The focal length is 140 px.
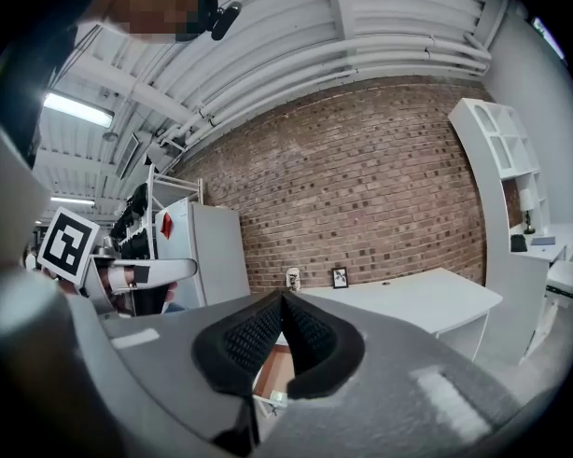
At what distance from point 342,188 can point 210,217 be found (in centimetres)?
98.4

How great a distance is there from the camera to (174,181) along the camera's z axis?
1.184 metres

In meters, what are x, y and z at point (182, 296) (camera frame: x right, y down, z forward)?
(-0.692, 0.457, 0.764)

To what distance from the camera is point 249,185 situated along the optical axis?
1.275m

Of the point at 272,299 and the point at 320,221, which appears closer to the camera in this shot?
the point at 272,299

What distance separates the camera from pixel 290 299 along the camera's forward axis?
0.096m

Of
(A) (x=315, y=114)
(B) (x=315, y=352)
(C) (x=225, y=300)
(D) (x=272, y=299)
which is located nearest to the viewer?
(B) (x=315, y=352)

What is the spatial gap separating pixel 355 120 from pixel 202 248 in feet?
4.957

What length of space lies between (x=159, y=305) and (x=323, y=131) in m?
1.371

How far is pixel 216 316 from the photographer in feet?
0.208

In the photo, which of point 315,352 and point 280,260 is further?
point 280,260

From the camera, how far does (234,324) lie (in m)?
0.059

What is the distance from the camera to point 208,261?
2.784ft

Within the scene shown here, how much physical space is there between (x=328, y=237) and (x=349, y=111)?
3.585 feet

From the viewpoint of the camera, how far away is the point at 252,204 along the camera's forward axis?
1266mm

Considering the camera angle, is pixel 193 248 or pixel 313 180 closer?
pixel 193 248

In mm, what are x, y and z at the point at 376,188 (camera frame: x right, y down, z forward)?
(657, -288, 911)

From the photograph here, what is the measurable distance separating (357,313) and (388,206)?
3.578ft

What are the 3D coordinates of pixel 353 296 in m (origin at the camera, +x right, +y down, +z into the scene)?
(0.420, 0.423, 0.800)

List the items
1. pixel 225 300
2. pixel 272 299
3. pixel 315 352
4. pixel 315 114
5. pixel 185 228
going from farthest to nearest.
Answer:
pixel 315 114
pixel 225 300
pixel 185 228
pixel 272 299
pixel 315 352

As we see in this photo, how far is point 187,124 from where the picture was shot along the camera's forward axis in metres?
1.062

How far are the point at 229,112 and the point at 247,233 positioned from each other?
122.0 cm

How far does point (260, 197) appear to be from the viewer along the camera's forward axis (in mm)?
1235
